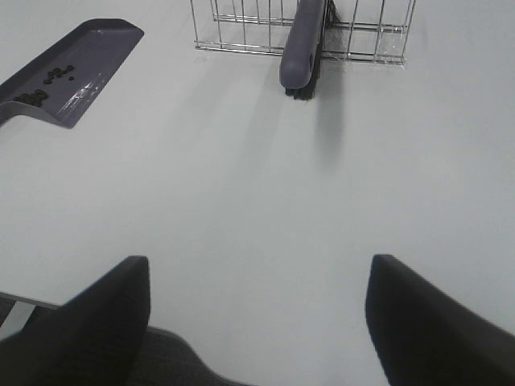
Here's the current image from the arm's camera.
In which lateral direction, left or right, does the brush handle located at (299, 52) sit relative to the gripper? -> right
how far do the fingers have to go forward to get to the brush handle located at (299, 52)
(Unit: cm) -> 25.9 centimeters
